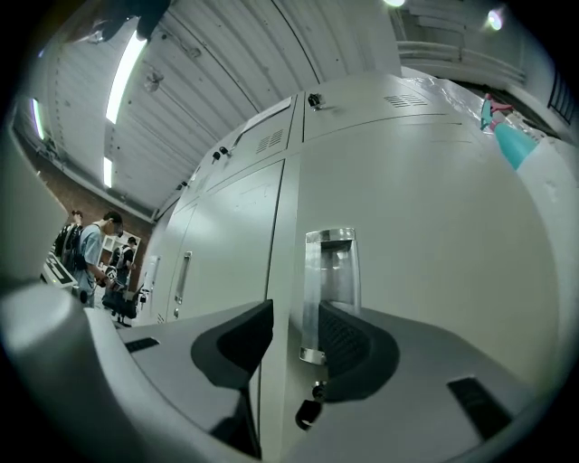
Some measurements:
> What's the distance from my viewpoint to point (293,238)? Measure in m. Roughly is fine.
0.14 meters.
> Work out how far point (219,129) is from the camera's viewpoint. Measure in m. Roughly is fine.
1.56 meters.
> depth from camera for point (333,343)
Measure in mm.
80 millimeters.
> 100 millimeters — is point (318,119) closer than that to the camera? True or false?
False.
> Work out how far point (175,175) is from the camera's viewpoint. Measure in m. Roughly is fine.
2.29 meters.
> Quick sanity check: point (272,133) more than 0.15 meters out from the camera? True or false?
True.
